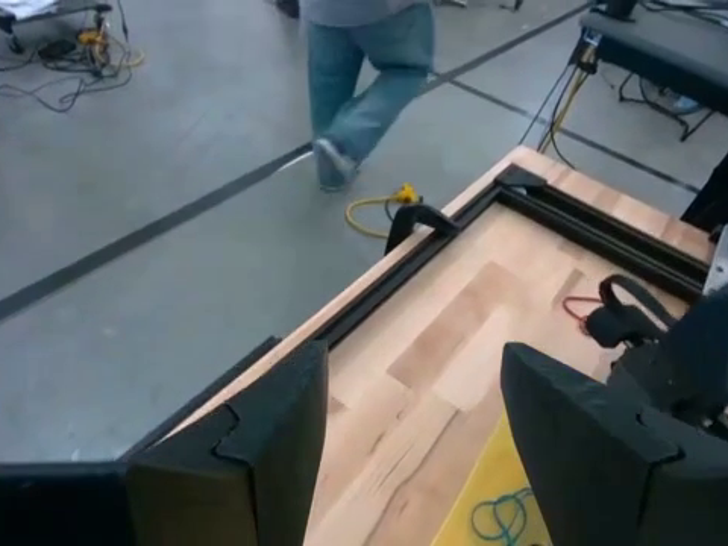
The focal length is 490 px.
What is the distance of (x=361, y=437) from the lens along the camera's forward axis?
1.376ft

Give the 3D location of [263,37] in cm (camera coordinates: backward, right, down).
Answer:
(-314.1, -64.2, -150.2)

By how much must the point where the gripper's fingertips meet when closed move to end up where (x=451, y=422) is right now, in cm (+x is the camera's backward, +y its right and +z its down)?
(-33.1, 6.7, 11.5)

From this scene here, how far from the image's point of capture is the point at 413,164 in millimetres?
2311

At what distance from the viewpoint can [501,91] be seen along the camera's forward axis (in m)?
2.99

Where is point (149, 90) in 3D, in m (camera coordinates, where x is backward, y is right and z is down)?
(-2.492, -1.083, -0.922)

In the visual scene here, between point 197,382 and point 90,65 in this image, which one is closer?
point 197,382

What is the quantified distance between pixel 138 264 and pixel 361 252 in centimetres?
77.3

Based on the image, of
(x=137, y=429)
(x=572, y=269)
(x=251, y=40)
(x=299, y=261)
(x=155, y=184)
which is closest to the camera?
(x=572, y=269)

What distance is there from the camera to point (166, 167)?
2.06 metres

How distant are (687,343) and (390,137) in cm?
227.2

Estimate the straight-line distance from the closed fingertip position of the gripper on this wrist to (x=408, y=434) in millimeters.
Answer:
342

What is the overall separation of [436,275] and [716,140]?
3209 millimetres

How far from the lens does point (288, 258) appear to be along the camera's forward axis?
69.65 inches

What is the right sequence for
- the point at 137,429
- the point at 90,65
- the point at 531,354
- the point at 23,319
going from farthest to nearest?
the point at 90,65, the point at 23,319, the point at 137,429, the point at 531,354

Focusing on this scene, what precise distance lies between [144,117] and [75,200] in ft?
2.13

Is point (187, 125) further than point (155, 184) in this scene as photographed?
Yes

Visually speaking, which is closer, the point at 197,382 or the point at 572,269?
the point at 572,269

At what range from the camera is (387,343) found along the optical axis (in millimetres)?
494

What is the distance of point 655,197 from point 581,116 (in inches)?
31.47

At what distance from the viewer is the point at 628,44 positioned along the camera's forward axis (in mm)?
874

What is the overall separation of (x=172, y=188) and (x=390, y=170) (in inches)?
36.94

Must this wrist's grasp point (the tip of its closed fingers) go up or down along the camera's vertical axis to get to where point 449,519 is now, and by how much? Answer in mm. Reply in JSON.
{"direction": "down", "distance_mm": 173}

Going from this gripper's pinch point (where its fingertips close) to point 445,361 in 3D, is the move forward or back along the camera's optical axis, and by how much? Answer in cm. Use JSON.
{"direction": "forward", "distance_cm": 37.9}

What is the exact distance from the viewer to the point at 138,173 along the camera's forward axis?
201.1cm

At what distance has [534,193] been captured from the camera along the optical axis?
70.0cm

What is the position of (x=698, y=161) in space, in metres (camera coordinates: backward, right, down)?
(-2.684, 1.863, -0.621)
